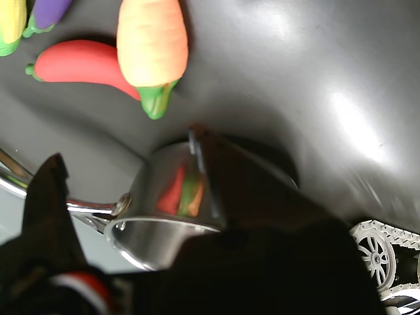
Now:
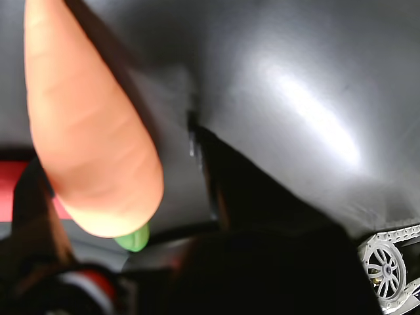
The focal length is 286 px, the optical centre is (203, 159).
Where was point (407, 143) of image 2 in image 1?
[386, 101]
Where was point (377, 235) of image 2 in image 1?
[373, 222]
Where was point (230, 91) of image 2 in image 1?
[235, 16]
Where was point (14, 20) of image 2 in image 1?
out of view
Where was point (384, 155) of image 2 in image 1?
[364, 105]
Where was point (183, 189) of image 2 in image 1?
[202, 90]
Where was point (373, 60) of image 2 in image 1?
[334, 10]
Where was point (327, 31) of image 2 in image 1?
out of view
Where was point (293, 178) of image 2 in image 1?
[284, 102]
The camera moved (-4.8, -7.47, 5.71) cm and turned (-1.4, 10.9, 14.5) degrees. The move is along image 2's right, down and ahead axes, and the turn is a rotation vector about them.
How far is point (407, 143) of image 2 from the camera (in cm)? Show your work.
In image 1: (386, 101)
Lens distortion: too large to triangulate
Depth by eye ~ 15.6 cm
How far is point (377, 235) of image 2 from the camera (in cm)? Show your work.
In image 1: (373, 222)
Lens distortion: too large to triangulate
Depth by eye ~ 29.7 cm
